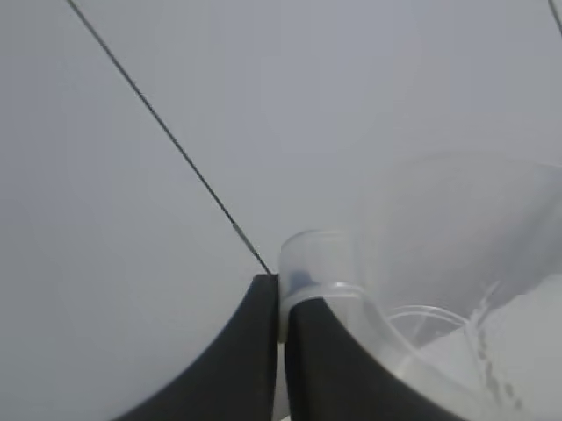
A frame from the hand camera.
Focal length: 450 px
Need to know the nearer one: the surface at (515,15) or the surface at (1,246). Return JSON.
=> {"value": "surface at (515,15)"}
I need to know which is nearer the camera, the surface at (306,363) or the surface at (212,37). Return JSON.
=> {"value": "surface at (306,363)"}
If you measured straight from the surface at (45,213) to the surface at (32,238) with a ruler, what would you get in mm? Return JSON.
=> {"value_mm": 28}
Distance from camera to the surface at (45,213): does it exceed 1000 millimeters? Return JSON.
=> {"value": false}
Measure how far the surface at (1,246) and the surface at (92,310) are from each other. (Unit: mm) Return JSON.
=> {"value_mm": 106}
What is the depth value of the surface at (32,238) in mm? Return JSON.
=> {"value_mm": 441}
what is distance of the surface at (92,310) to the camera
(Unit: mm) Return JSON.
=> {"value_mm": 451}
